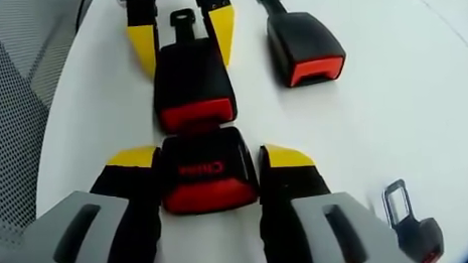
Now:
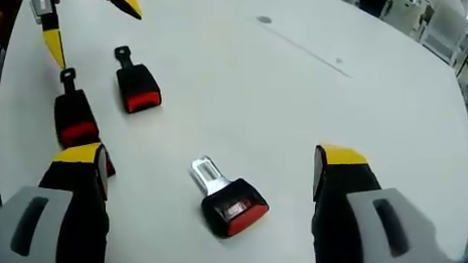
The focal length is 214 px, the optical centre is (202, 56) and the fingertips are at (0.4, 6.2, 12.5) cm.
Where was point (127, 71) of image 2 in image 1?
[283, 20]
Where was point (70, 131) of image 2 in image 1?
[178, 111]
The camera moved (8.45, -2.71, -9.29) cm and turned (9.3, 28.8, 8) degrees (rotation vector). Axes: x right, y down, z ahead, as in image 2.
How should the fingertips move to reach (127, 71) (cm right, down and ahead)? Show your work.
Match in image 1: (283, 20)
Lens distortion: too large to triangulate
Depth ~ 29.4 cm
Right of the camera ~ -10.8 cm
Down from the camera ~ 2.1 cm
Offset = (right, down, depth) - fingertips = (-10.8, 2.1, 29.4) - (0.4, 6.2, 12.5) = (-11.2, -4.1, 16.9) cm
If I closed now, would that point be between the fingertips? no
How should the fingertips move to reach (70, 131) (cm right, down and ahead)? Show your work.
Match in image 1: (178, 111)
Lens distortion: too large to triangulate
Depth ~ 19.6 cm
Right of the camera ~ -14.7 cm
Down from the camera ~ 8.4 cm
Offset = (right, down, depth) - fingertips = (-14.7, 8.4, 19.6) - (0.4, 6.2, 12.5) = (-15.1, 2.2, 7.1) cm
If I closed now, would that point be between the fingertips? no
